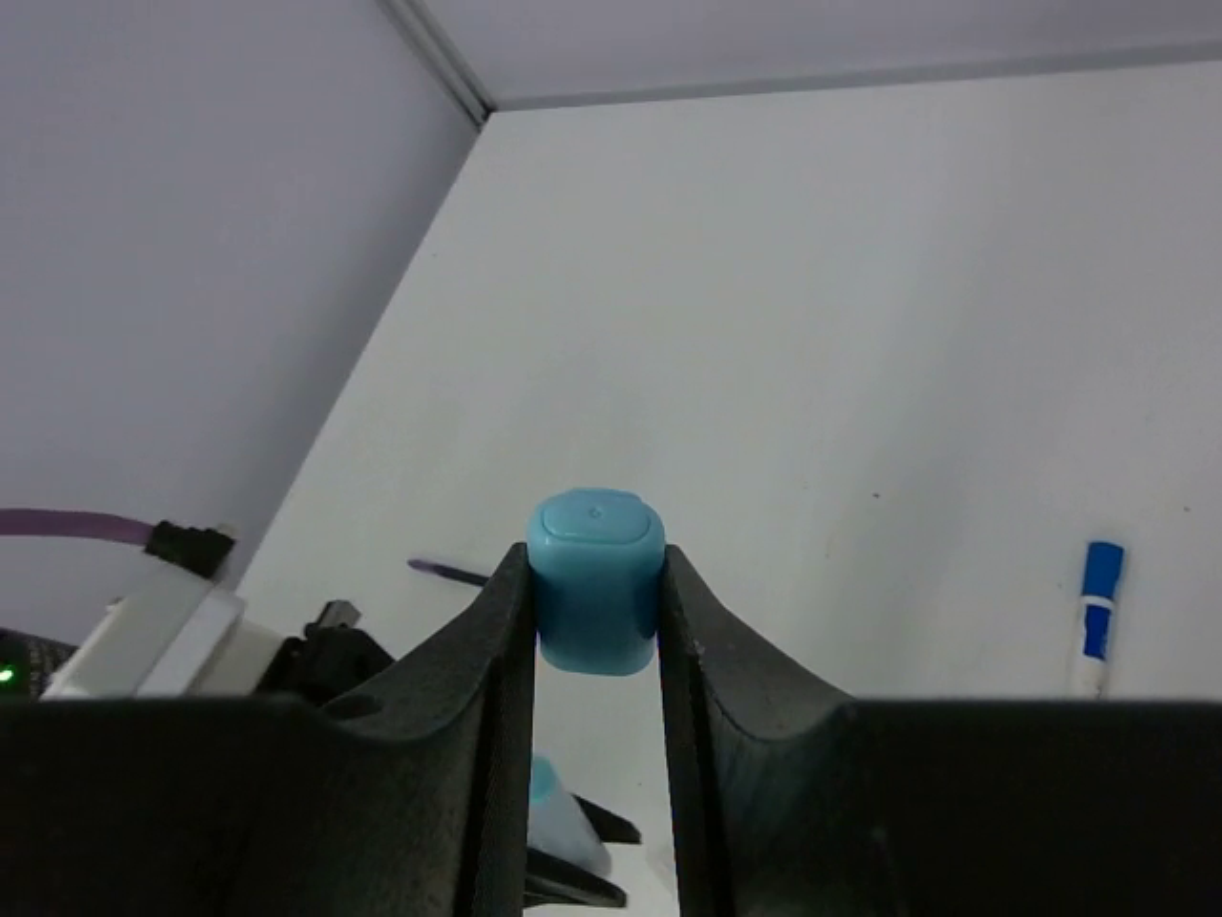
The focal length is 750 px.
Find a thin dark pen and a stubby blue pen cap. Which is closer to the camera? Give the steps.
Thin dark pen: at (443, 570), depth ~ 60.3 cm
Stubby blue pen cap: at (596, 574), depth ~ 12.5 cm
Depths: 12.5 < 60.3
Closer to the camera: stubby blue pen cap
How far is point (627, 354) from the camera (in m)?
0.620
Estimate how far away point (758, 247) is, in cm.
60.7
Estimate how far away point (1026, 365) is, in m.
0.471
